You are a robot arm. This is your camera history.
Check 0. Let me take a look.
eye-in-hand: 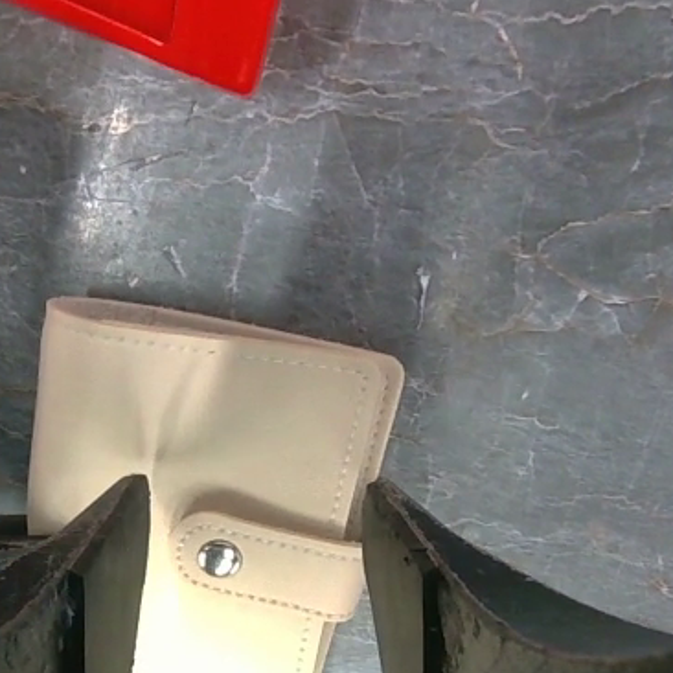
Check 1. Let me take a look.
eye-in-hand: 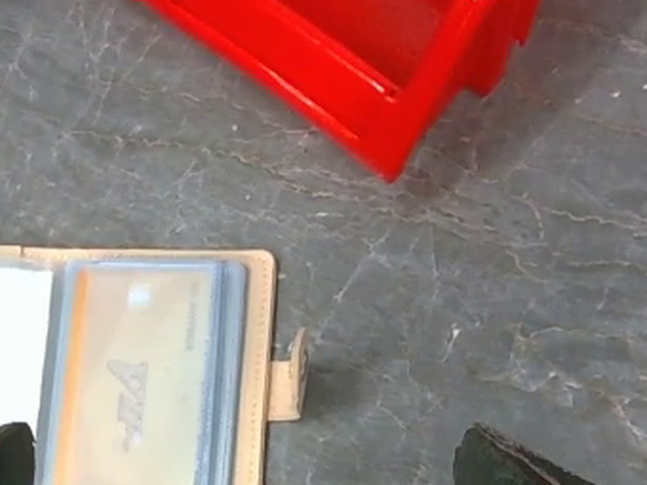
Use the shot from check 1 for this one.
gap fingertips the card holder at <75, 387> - 14.1 cm
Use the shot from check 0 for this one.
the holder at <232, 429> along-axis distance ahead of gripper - 1.4 cm
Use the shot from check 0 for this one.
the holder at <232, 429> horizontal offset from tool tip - left: 0.4 cm
